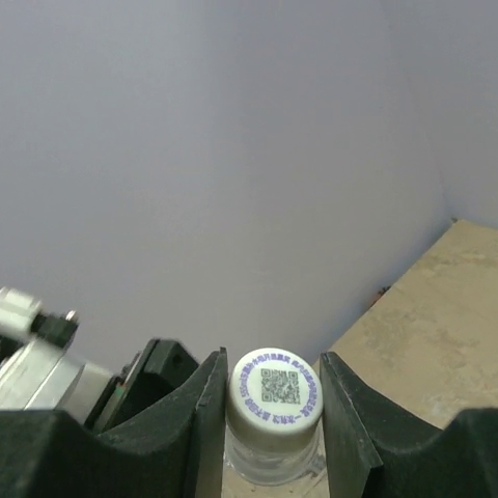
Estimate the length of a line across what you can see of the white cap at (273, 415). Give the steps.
True span ≈ 2.7 cm
Edge pixels: (270, 451), (280, 349)
Apparent span = √((280 − 270)² + (451 − 349)²) = 102 px
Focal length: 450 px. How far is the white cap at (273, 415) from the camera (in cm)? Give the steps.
Distance = focal length × true span / apparent span = 450 × 2.7 / 102 = 11.9 cm
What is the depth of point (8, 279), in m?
0.531
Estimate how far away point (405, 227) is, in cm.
84.3
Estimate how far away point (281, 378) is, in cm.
11.7
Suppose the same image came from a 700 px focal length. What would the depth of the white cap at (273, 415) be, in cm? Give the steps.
Distance = focal length × true span / apparent span = 700 × 2.7 / 102 = 18.5 cm
